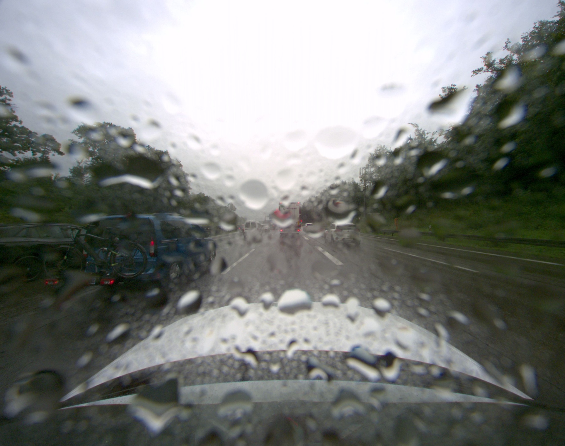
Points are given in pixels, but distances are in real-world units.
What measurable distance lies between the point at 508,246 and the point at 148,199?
7984cm

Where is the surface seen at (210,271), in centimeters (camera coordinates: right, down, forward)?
(-276, 178, 772)

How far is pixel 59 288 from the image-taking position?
11.7 feet

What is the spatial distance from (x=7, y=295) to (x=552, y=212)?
23173 mm

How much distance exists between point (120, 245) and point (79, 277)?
2.54 ft

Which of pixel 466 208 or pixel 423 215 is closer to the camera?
pixel 466 208

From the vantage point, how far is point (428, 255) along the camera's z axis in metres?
9.53

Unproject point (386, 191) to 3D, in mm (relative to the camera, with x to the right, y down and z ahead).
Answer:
(17182, -5131, 36388)

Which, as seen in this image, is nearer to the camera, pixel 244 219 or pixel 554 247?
pixel 554 247

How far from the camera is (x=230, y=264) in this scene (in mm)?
7741

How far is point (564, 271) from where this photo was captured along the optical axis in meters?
6.27

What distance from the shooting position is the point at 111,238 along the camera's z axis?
153 inches

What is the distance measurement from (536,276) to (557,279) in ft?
1.23

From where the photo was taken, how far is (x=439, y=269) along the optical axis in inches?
259

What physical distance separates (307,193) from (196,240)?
63.2ft

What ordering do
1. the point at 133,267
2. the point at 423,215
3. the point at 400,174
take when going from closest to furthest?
the point at 133,267, the point at 423,215, the point at 400,174

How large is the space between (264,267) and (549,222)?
640 inches

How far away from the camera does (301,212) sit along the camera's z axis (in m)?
25.0

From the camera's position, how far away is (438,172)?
25082 millimetres

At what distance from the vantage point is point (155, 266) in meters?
4.55

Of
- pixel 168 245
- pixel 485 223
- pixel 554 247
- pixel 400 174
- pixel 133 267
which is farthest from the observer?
pixel 400 174

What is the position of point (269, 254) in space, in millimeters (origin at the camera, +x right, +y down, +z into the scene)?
(-821, 1594, 10586)

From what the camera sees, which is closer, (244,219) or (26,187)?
(244,219)
